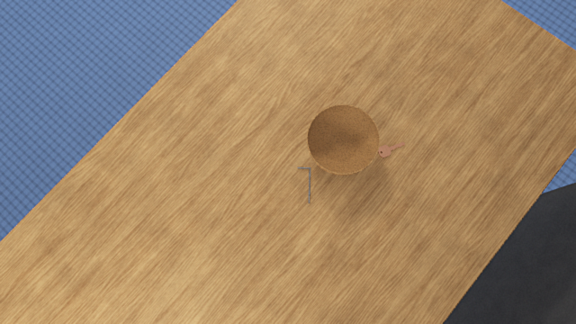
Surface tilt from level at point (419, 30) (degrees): 0 degrees
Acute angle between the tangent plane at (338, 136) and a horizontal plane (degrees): 1 degree
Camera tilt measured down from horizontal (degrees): 76 degrees
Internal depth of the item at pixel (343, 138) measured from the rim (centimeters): 5.0 cm
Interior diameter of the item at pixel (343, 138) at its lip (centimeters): 12.5 cm
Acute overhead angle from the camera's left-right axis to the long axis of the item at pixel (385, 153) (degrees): 21 degrees
